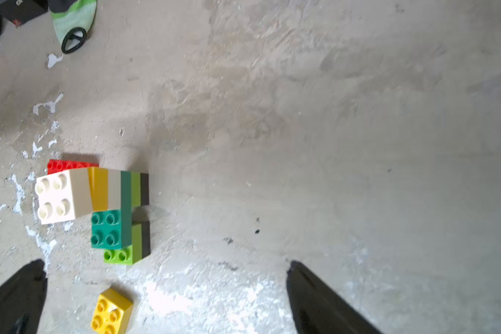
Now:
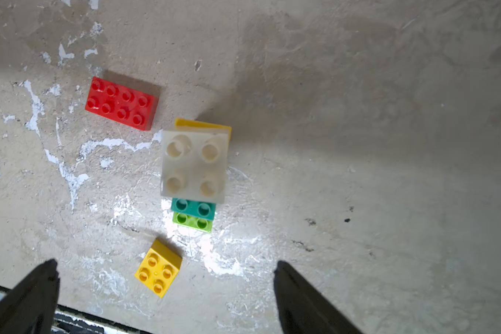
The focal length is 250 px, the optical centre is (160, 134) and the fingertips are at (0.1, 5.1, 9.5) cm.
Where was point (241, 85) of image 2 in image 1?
[153, 138]
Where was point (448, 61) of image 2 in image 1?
[292, 79]
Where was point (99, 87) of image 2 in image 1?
[52, 165]
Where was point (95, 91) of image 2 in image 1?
[50, 169]
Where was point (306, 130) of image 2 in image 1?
[206, 160]
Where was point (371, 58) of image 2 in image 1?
[237, 93]
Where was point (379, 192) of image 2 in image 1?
[276, 198]
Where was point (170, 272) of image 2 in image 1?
[116, 314]
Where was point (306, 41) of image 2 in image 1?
[189, 94]
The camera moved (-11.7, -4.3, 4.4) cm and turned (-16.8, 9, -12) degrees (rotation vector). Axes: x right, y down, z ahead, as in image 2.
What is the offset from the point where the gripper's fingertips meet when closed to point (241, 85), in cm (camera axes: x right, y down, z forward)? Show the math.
Same point in image 1: (153, 138)
Lens distortion: small
With the camera's turn undone = (153, 138) rotated by (16.8, -9, 12) degrees = (119, 57)
Disparity in x = 119 - 241 = -122 px
Pixels from centre = 119 - 160 = -41 px
Depth = (focal length × move right - pixels from centre × move ahead) / disparity = (250 × (-11.7) - (-41) × 4.4) / (-122) = (-2925 - (-180.4)) / (-122) = -2744.6 / (-122) = 22.5 cm
Right of the camera ≈ 7.3 cm
Down from the camera ≈ -4.2 cm
Offset = (right, down, depth) - fingertips = (7.3, -4.2, 22.5) - (0.1, 5.1, 9.5) = (7.2, -9.3, 13.0) cm
Between the fingers? no
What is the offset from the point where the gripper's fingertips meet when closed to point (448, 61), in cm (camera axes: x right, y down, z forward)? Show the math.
Same point in image 1: (292, 79)
Lens distortion: small
With the camera's turn undone = (292, 79) rotated by (16.8, -9, 12) degrees = (271, 29)
Disparity in x = 271 - 448 = -177 px
Pixels from centre = 271 - 160 = 111 px
Depth = (focal length × move right - pixels from centre × move ahead) / disparity = (250 × (-11.7) - 111 × 4.4) / (-177) = (-2925 - 488.4) / (-177) = -3413.4 / (-177) = 19.3 cm
Right of the camera ≈ 22.3 cm
Down from the camera ≈ -5.3 cm
Offset = (right, down, depth) - fingertips = (22.3, -5.3, 19.3) - (0.1, 5.1, 9.5) = (22.2, -10.4, 9.8) cm
Between the fingers? no
